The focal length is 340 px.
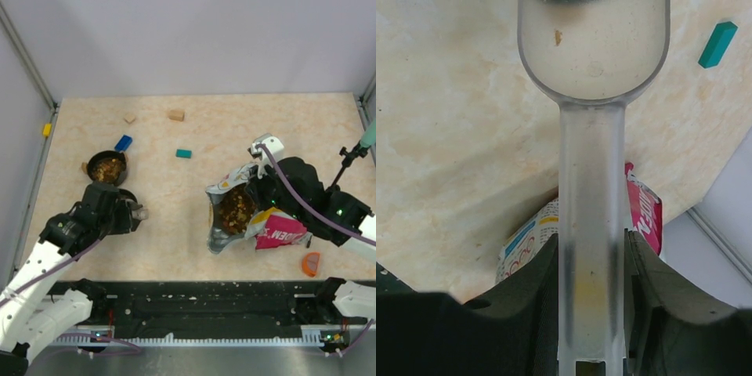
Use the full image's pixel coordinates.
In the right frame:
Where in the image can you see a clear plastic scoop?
[591, 220]

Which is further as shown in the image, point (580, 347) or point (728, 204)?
point (728, 204)

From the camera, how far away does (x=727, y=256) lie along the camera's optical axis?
0.947m

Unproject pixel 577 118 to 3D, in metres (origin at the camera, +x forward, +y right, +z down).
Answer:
(0.120, 0.005, -0.025)

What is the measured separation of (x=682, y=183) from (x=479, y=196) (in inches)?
20.37

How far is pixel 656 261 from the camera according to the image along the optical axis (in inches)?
4.10

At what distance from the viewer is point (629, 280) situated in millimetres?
104

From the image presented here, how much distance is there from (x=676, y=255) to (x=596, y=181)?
936mm

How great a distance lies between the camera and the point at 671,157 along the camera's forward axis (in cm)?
58.2

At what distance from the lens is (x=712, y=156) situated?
715 millimetres

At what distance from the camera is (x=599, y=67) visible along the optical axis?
110 mm

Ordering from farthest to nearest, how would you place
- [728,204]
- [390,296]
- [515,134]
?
[728,204] > [515,134] > [390,296]

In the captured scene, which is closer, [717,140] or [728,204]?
[717,140]

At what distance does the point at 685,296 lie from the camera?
77mm

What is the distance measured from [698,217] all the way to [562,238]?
3.229 ft

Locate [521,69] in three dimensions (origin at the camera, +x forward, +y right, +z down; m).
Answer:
(0.270, -0.033, -0.093)

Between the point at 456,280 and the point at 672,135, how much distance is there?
38.4 cm

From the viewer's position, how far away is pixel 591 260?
0.122m
